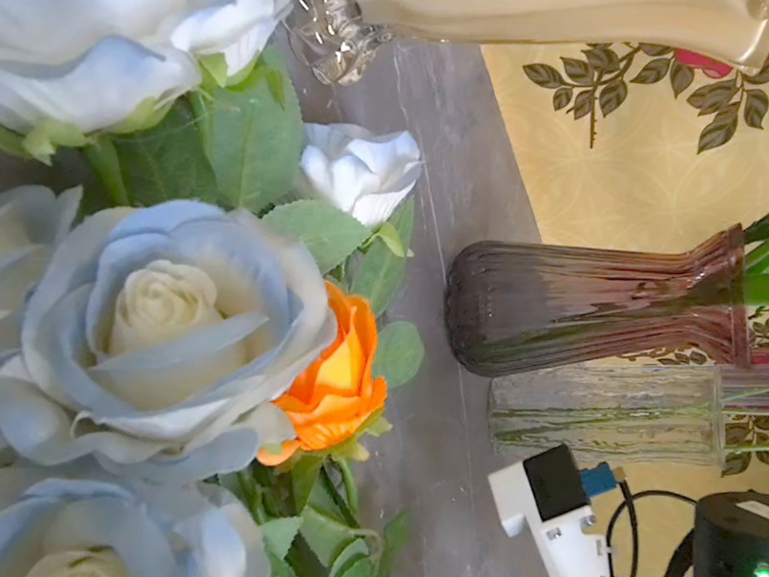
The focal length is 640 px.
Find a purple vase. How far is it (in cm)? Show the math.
Position in the image: (544, 306)
Opposite edges: (593, 249), (599, 357)
Span in the image = sqrt((599 - 593)**2 + (357 - 249)**2) = 108 px
Physical span ~ 7.6 cm
Distance = focal length * physical span / span in the image = 640 * 7.6 / 108 = 45.0 cm
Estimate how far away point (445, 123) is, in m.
0.522
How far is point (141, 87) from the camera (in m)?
0.159
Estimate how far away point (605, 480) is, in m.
0.330
